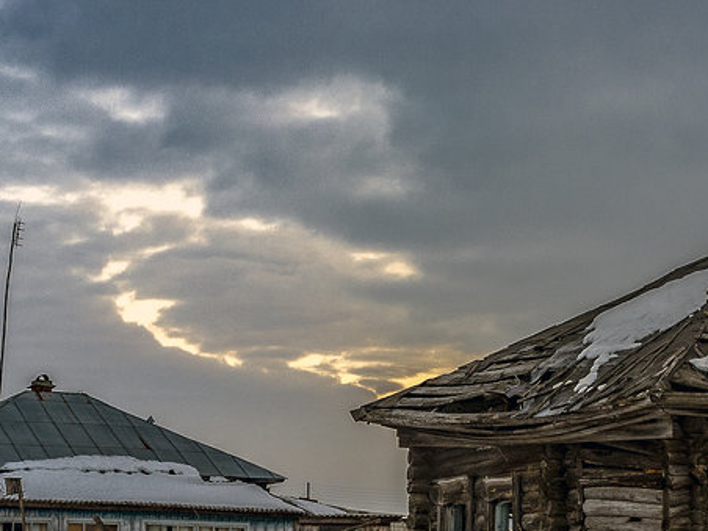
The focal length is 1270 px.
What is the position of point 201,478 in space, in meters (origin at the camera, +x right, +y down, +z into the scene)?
(-3.78, 5.38, 32.71)

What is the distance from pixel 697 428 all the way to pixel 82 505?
20.0 meters

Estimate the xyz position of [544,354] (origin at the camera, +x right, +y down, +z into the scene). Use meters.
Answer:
(2.31, 1.09, 15.25)

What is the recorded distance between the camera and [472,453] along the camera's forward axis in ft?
47.8

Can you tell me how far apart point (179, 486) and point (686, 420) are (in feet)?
71.0

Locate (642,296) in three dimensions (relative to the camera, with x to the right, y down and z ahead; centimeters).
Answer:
(360, 39, 1551)

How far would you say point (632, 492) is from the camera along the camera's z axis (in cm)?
1154

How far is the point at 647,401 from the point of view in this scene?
10470 mm

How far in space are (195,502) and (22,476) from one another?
12.3 ft

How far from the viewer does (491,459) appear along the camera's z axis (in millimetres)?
13953

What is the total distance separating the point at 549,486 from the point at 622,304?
13.5 ft

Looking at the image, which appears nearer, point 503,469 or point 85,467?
point 503,469

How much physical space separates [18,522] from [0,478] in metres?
1.19

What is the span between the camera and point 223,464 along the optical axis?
114ft

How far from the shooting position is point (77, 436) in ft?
110

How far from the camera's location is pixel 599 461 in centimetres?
1180

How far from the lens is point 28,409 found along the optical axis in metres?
34.5

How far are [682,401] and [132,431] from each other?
2610 cm

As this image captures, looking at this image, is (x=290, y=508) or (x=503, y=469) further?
(x=290, y=508)

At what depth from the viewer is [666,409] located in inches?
411
